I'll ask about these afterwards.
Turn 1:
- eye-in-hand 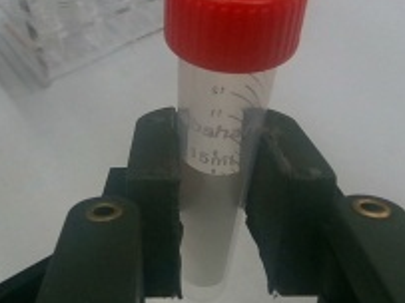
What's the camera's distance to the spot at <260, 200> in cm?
~9.0 centimeters
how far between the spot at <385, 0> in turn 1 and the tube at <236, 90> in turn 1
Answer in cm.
~31.3 centimeters
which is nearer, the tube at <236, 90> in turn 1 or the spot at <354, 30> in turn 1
the tube at <236, 90> in turn 1
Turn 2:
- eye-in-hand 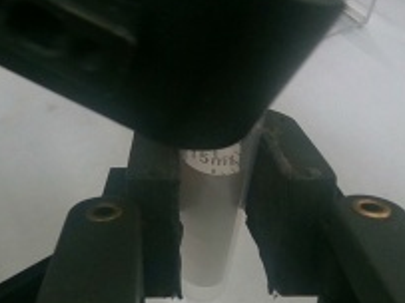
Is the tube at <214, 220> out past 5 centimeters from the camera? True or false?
true
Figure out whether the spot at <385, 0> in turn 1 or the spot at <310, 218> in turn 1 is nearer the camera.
the spot at <310, 218> in turn 1
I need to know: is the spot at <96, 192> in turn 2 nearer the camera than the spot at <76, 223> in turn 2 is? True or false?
false
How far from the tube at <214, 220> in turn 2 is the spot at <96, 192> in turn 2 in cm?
~12.3 centimeters
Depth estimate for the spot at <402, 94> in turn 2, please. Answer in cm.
~25.7 centimeters
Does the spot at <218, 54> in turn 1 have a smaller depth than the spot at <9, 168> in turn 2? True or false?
true
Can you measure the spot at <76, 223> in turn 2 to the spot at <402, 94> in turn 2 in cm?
~23.6 centimeters
